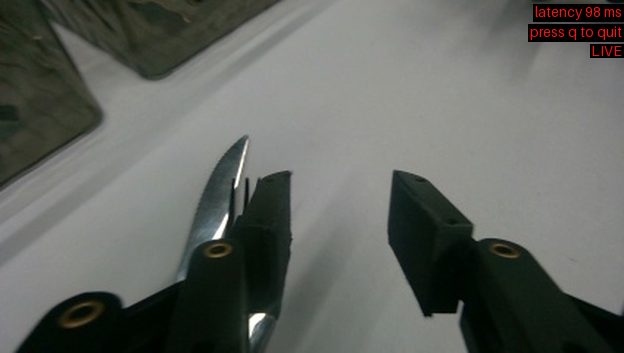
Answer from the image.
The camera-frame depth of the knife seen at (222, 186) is 13.7 centimeters.
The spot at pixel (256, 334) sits 9.5 centimeters from the camera.
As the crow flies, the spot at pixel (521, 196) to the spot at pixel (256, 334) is 15.4 centimeters.
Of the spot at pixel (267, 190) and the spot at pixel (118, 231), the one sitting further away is the spot at pixel (118, 231).
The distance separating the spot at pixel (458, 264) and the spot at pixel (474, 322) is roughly 1.2 centimeters.
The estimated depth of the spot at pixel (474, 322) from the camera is 6.6 centimeters.
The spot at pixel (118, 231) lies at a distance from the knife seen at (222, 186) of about 4.8 centimeters.
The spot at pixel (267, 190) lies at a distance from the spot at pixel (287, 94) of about 11.2 centimeters.
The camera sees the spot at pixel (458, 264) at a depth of 7.3 centimeters.
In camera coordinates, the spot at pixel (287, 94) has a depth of 19.0 centimeters.
